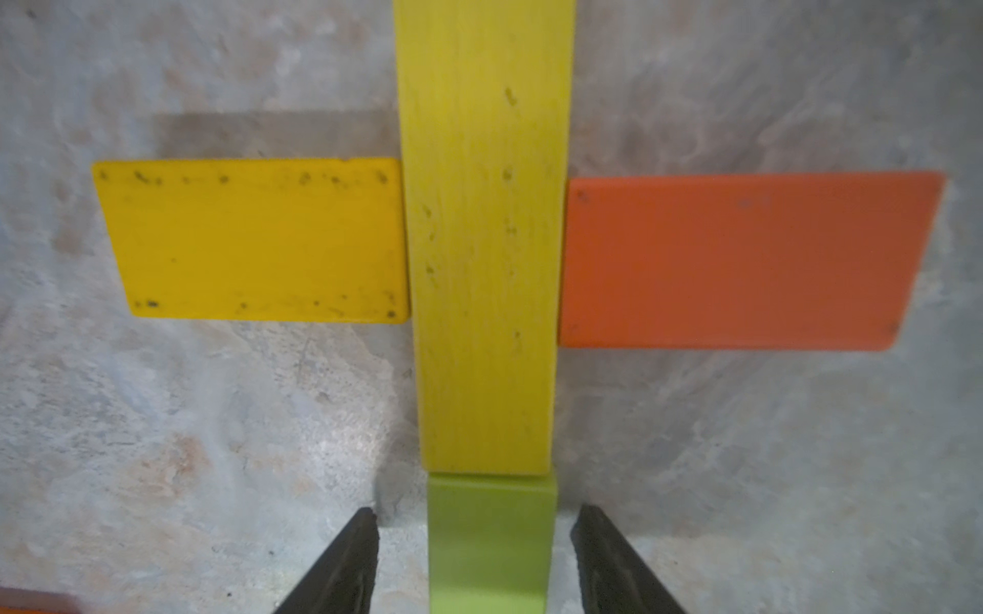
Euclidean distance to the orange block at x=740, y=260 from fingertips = 8 cm
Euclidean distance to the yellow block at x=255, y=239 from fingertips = 8 cm
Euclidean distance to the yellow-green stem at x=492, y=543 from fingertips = 2 cm
